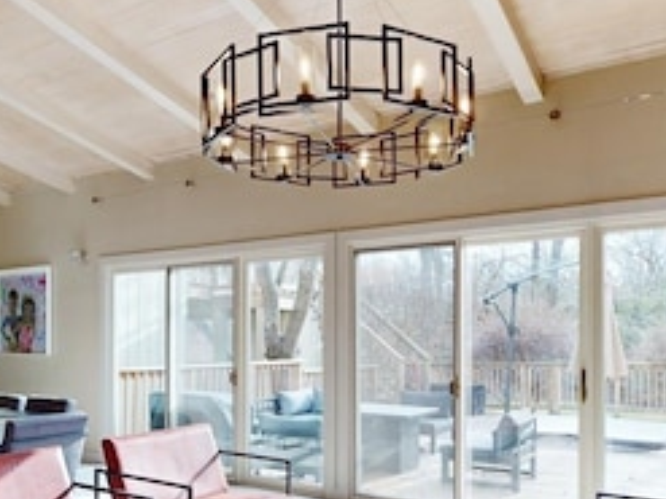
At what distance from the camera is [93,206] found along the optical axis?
296 inches

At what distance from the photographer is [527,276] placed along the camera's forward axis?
5.00 m

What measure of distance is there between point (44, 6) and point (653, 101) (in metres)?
3.72

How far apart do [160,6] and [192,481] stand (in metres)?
2.87

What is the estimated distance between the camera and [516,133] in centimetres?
504

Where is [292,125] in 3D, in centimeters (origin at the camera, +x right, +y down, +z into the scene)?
(-32, -94, 582)

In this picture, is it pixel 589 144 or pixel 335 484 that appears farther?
pixel 335 484

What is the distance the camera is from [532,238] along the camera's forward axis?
5.00 metres

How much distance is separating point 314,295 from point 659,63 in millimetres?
2947

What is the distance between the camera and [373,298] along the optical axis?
563cm

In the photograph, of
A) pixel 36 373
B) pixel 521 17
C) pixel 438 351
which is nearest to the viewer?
pixel 521 17

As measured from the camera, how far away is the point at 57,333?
766 cm

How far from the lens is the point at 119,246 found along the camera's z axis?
7207 millimetres

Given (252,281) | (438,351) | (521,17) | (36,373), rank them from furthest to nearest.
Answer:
(36,373) > (252,281) > (438,351) > (521,17)

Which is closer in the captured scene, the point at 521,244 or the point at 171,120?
the point at 521,244

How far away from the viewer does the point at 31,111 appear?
5.84 metres

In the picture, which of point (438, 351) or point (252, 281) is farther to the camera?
point (252, 281)

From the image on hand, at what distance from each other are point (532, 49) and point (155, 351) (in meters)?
4.47

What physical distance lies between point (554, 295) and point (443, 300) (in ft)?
2.65

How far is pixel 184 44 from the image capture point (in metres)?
4.99

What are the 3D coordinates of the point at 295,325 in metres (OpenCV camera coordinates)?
(-0.32, 0.66, 6.09)

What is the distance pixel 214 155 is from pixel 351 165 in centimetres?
275

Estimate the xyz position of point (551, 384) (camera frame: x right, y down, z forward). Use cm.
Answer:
(147, 92, 481)
